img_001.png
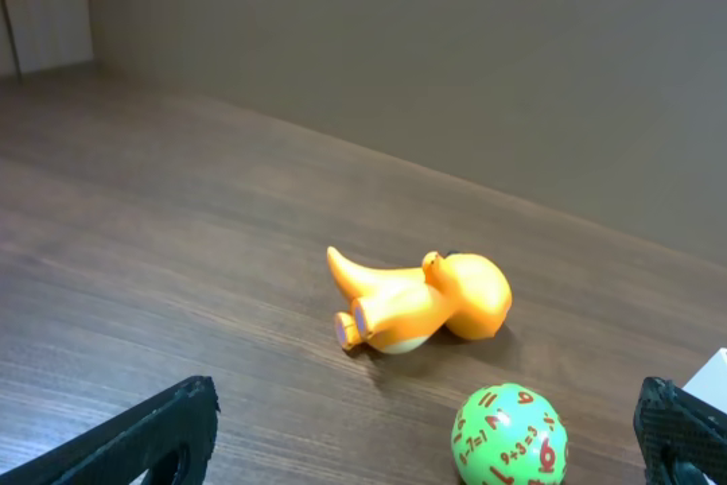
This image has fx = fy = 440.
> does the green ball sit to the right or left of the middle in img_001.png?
right
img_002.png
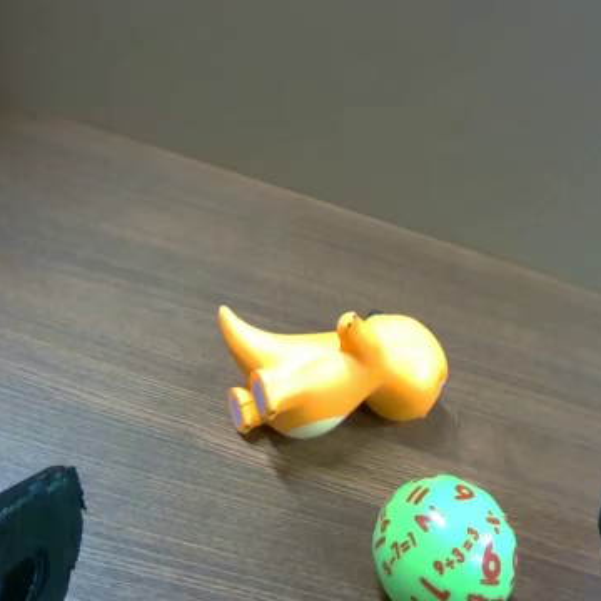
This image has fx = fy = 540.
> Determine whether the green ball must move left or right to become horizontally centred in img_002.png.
left
